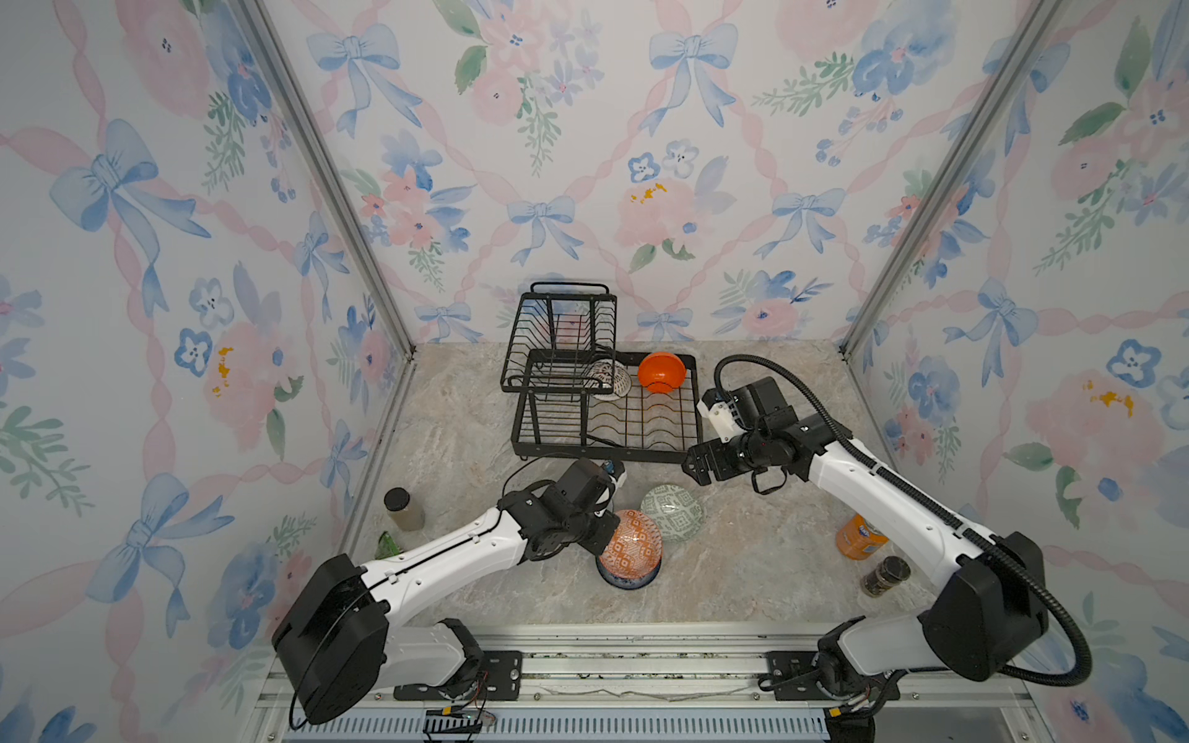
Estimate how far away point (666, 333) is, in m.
1.241
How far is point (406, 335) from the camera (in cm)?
121.8
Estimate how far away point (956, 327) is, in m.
0.902
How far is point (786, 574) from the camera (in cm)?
86.3
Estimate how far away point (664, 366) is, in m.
1.087
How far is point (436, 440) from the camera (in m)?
1.049
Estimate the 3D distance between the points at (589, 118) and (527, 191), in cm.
18.7
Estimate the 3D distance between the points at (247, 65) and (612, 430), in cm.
88.4
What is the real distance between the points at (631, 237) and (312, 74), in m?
0.635
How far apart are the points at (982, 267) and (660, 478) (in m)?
0.714
